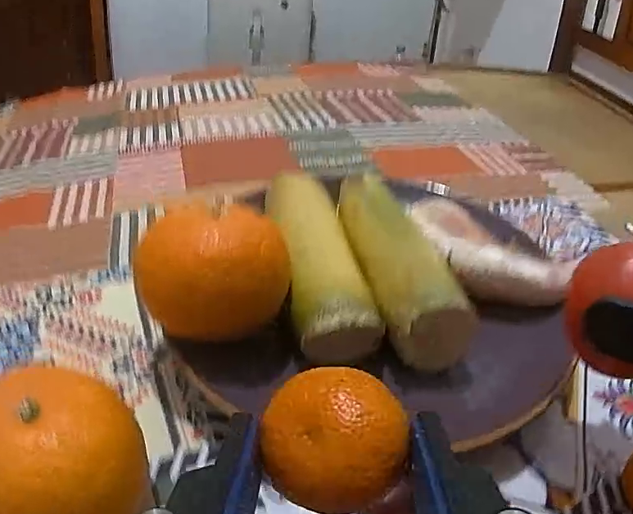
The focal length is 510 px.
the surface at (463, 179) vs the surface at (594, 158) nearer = surface at (463, 179)
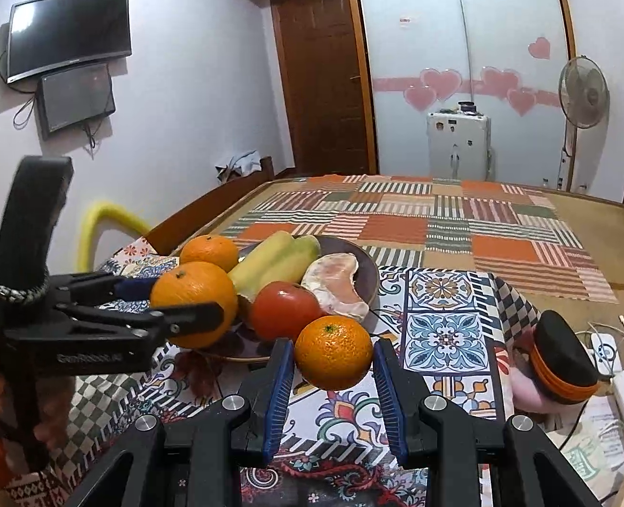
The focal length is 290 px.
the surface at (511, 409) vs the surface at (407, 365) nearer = surface at (511, 409)
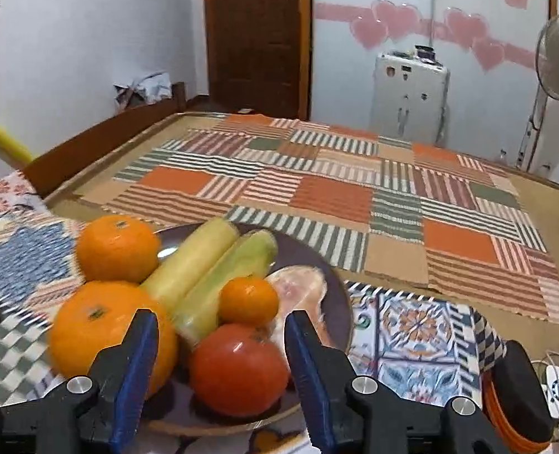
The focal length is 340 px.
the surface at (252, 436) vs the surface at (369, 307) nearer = surface at (252, 436)
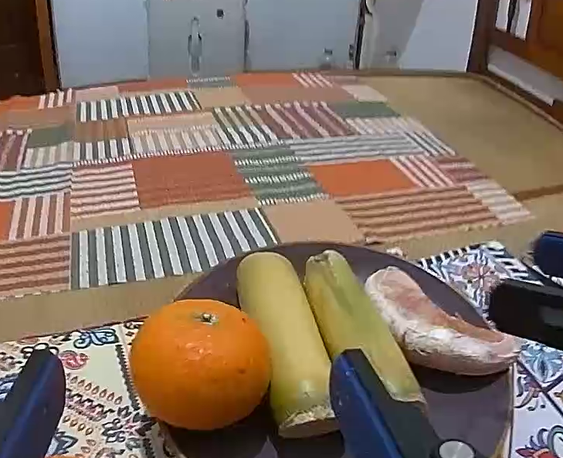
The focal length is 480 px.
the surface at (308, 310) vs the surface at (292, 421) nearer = surface at (292, 421)
